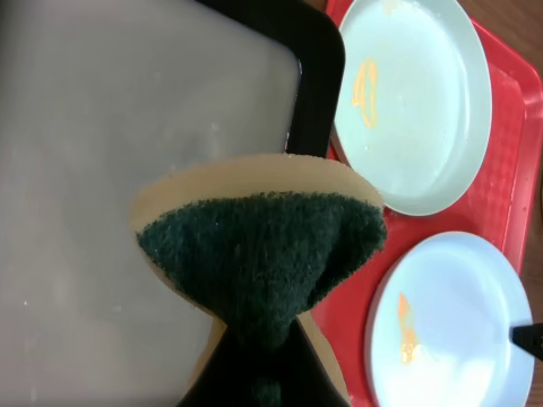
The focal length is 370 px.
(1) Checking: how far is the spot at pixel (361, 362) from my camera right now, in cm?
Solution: 29.7
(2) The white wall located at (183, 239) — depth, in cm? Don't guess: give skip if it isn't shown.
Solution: skip
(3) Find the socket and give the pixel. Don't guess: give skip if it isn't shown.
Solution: skip
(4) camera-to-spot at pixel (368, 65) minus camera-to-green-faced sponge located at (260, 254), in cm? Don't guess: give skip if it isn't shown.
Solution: 21.4
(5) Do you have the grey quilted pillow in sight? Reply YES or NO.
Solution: NO.
